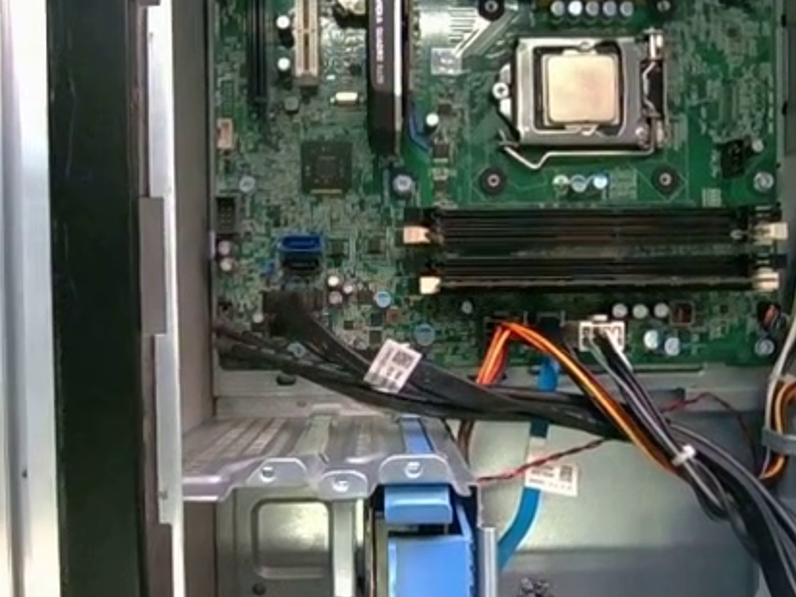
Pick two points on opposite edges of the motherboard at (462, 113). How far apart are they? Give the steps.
True size ≈ 24.4 cm
Endpoints: (213, 113), (777, 113)
Size in pixels = 777 − 213 = 564 px
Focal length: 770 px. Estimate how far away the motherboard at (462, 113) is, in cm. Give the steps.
Depth = focal length × true size ÷ size in pixels = 770 × 24.4 ÷ 564 = 33.3 cm
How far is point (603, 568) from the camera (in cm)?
35.3
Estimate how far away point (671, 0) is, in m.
0.328
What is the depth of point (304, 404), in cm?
34.1
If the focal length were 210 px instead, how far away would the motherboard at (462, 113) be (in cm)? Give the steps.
Depth = focal length × true size ÷ size in pixels = 210 × 24.4 ÷ 564 = 9.1 cm
